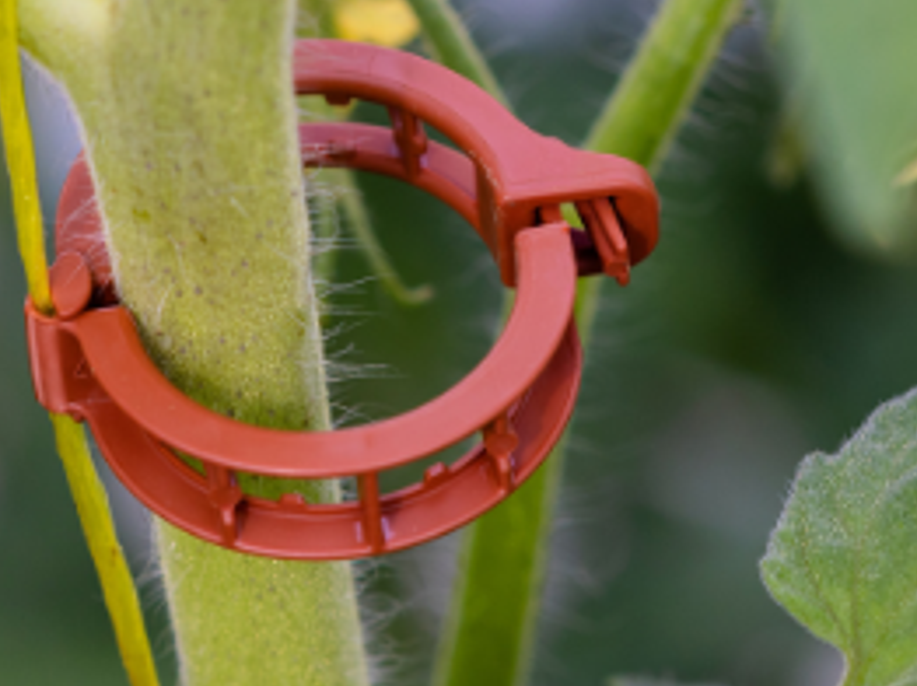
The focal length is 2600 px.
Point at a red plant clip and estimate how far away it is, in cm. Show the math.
Pixel: (484, 400)
Edges: (113, 470), (638, 169)
Size in pixels = sqrt((638 - 113)^2 + (470 - 169)^2) = 605 px
True size: about 2.5 cm
Distance = focal length * true size / size in pixels = 2600 * 2.5 / 605 = 10.7 cm
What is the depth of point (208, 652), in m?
0.12
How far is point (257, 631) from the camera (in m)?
0.12
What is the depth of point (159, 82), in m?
0.10
